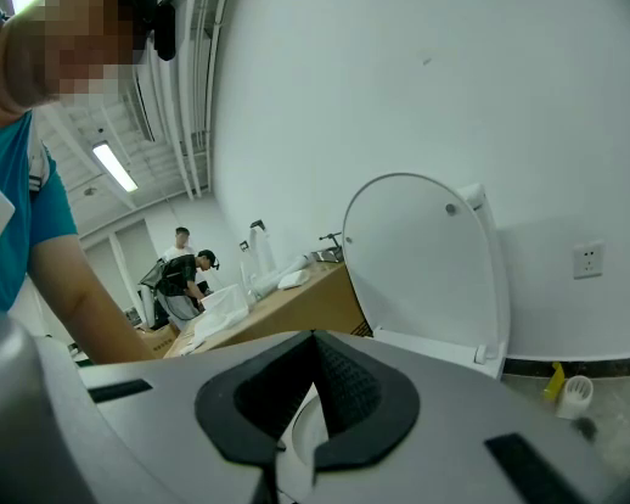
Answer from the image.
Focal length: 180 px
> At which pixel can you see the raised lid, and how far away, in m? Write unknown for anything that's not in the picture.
<428, 259>, 0.33 m
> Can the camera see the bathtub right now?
No.
